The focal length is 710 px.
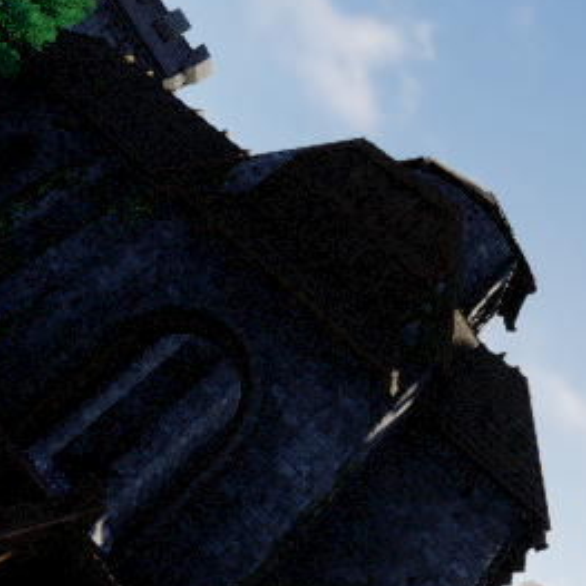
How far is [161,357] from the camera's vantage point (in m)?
18.0

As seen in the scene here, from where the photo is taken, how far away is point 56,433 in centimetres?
1677

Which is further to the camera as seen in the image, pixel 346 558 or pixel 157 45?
pixel 157 45

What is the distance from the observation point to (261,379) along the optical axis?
13522 millimetres

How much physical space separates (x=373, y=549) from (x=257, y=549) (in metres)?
3.69

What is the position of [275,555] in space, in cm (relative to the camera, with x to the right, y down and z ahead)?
(-16, 410, 1311)

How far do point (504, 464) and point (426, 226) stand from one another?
5.22 meters

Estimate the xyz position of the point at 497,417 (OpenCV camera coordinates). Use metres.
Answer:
(4.73, 2.73, 16.76)

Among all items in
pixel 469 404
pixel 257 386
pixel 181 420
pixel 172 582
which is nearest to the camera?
pixel 172 582

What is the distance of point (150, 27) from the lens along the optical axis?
130 feet

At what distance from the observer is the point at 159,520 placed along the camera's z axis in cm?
1254

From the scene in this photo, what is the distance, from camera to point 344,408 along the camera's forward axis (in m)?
13.4

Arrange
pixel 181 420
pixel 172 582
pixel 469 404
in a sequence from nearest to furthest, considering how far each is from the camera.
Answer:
pixel 172 582 → pixel 469 404 → pixel 181 420

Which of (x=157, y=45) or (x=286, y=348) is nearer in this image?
(x=286, y=348)

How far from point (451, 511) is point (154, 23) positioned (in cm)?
3283

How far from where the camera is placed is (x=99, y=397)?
17.1 metres

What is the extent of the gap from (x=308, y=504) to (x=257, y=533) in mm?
882

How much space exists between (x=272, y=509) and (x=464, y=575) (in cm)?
472

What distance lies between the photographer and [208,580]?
12309 millimetres

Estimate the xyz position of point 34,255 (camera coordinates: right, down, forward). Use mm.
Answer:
(-6154, -1133, 18739)

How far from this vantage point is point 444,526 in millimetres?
15399

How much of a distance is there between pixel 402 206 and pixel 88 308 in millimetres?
6578

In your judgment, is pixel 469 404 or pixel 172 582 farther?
pixel 469 404
